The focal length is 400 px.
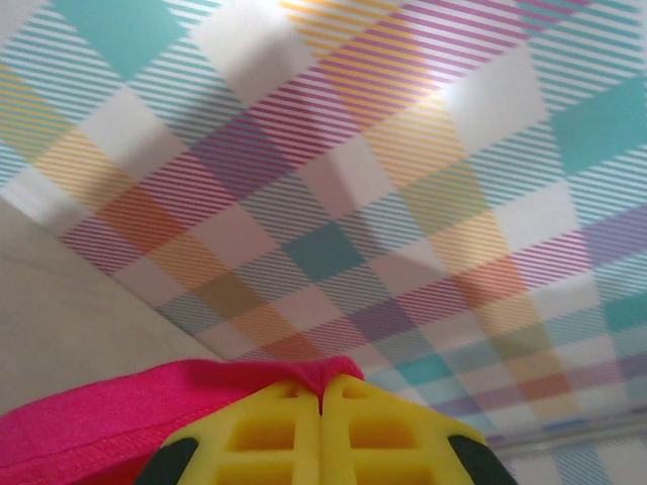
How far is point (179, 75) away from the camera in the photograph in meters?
0.399

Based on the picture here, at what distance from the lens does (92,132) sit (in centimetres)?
44.4

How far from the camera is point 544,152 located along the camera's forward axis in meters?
0.437

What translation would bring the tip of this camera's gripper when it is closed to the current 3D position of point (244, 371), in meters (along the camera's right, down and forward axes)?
(-0.023, 0.003, 0.026)

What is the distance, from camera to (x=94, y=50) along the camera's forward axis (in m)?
0.386

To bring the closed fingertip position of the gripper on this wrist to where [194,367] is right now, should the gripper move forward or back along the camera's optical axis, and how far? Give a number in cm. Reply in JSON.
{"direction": "forward", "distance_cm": 3.8}

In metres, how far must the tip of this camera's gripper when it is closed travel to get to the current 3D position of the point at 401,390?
0.769

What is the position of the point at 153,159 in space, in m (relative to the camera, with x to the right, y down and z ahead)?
(-0.193, -0.100, 0.464)

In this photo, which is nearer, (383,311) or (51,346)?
(51,346)

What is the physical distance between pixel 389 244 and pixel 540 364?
1.367 ft

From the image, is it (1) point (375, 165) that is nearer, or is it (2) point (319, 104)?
(2) point (319, 104)

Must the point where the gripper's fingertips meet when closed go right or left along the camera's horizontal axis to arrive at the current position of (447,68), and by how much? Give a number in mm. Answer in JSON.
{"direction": "right", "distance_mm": 125}

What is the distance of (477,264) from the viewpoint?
556mm

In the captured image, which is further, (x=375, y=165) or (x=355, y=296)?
(x=355, y=296)

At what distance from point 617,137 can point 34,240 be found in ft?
2.328

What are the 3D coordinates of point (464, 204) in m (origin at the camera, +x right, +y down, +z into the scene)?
(0.181, -0.048, 0.489)

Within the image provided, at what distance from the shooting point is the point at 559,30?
0.358 meters

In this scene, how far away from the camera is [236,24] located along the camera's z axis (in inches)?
14.42

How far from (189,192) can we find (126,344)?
253 millimetres

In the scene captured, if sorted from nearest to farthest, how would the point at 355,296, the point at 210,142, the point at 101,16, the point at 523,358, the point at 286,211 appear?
the point at 101,16, the point at 210,142, the point at 286,211, the point at 355,296, the point at 523,358

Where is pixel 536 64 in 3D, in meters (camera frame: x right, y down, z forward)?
(0.210, -0.173, 0.377)

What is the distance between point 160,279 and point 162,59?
0.327m

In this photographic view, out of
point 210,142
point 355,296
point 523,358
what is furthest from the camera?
point 523,358

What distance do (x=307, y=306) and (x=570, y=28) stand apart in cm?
47.1

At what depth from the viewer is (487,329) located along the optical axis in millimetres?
653

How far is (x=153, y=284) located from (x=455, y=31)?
1.704 ft

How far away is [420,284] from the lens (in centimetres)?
58.8
